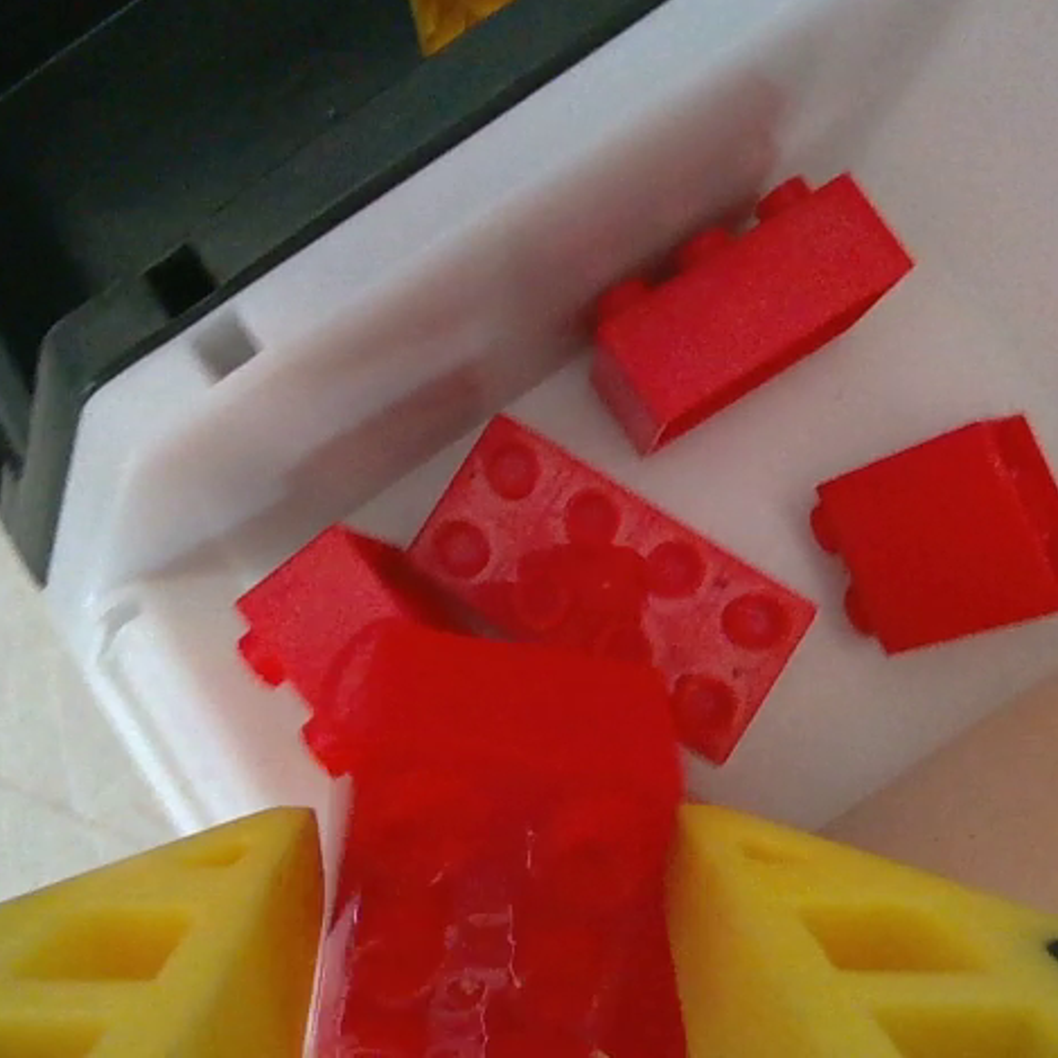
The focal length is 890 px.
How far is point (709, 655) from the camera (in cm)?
13.7
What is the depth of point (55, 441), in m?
0.114
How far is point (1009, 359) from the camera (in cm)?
16.5
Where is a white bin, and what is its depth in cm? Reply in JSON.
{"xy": [310, 404], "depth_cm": 11.9}
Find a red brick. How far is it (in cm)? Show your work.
Location: (495, 765)
Edge pixels: (347, 839), (674, 836)
Size in the image = sqrt((674 - 347)^2 + (839 - 836)^2) = 327 px
True size ≈ 3.2 cm
Distance = focal length * true size / size in the image = 890 * 3.2 / 327 = 8.7 cm
